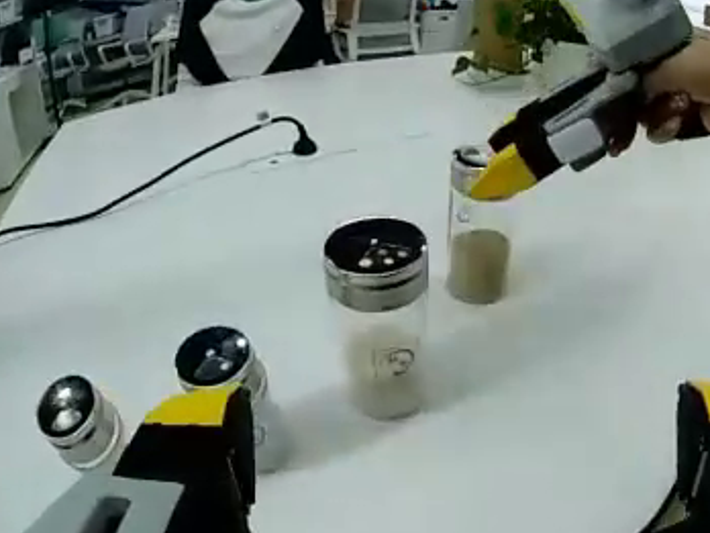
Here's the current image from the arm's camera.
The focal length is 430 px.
Need depth of the point at (x=545, y=527) from the camera. Use inches. Roughly is fine.
Answer: 8 inches
depth of the point at (x=237, y=311)
Use inches. Roughly is fine.
Answer: 14 inches
Work out how far the point at (x=539, y=115) is from the camera's viewpoint. Use inches. Roughly is fine.
Answer: 11 inches
Could you estimate how far the point at (x=207, y=58) is from the camera in inches? Roughly is fine.
Answer: 44 inches
